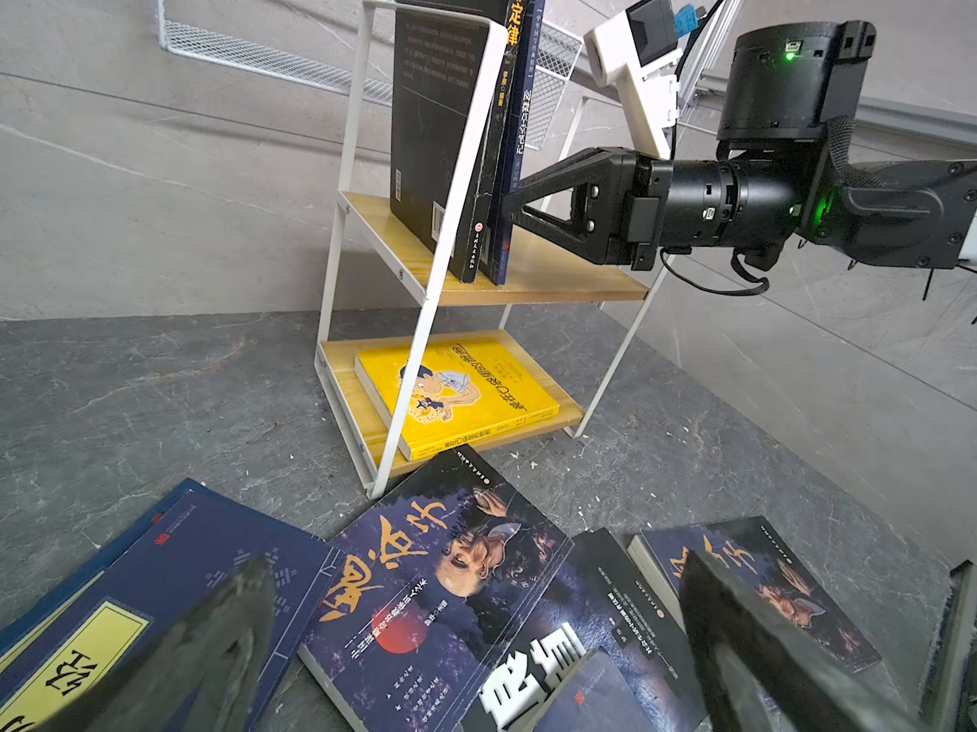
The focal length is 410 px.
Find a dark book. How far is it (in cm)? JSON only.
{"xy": [455, 552], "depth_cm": 33.8}
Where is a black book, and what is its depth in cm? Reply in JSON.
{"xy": [435, 44], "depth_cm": 29.1}
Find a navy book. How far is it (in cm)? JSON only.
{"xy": [207, 535], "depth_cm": 29.6}
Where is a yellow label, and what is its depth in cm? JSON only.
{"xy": [97, 644], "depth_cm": 23.8}
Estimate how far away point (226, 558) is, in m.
0.29
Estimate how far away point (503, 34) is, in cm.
22.2
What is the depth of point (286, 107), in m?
0.48
